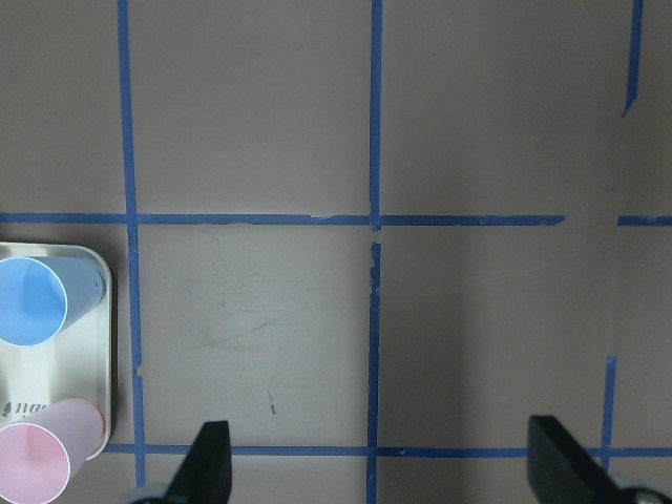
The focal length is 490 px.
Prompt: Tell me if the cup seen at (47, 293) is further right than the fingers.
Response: No.

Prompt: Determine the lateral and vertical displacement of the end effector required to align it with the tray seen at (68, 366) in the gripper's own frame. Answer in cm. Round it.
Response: Left by 29 cm, then down by 10 cm.

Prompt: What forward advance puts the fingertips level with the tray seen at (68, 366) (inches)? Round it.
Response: 13 in.

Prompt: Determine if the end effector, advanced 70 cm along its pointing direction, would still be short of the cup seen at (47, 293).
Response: No.

